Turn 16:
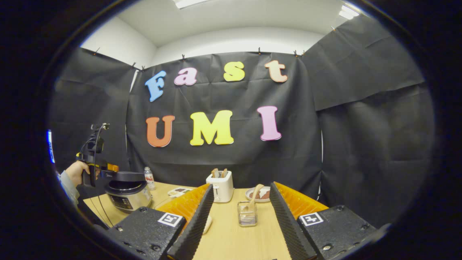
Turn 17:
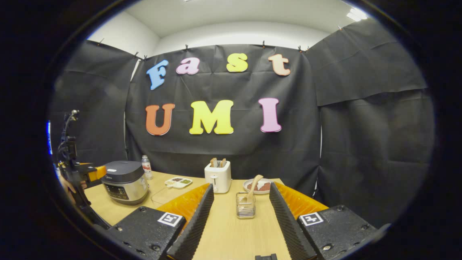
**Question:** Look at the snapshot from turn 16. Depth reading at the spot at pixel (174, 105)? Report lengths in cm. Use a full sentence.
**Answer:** Measured from the camera, the spot at pixel (174, 105) is 105.9 cm away.

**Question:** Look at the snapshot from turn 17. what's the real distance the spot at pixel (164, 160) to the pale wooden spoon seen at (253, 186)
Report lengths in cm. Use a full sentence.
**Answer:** distance from the spot at pixel (164, 160) to the pale wooden spoon seen at (253, 186) is roughly 80.4 cm

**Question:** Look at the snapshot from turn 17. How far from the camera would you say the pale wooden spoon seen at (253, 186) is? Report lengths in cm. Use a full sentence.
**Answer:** The image puts the pale wooden spoon seen at (253, 186) at a depth of 52.6 cm.

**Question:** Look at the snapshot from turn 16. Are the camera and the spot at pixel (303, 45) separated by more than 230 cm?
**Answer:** Nope

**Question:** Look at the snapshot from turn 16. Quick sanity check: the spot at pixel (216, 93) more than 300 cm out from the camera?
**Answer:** Nope

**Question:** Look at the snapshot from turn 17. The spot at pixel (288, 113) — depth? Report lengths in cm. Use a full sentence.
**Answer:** Measured from the camera, the spot at pixel (288, 113) is 98.5 cm away.

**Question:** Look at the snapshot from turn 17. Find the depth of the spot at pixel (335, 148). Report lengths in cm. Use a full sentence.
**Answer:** Looking through the camera, the spot at pixel (335, 148) is about 75.0 cm away.

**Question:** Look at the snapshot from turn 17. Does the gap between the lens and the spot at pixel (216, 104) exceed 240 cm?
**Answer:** Nope

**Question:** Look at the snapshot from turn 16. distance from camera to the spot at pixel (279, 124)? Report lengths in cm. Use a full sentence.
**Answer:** As far as I can tell, the spot at pixel (279, 124) is 97.6 cm from the camera.

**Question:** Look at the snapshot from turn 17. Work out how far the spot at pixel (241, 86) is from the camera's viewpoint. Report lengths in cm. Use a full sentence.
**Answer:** The image puts the spot at pixel (241, 86) at a depth of 105.9 cm.

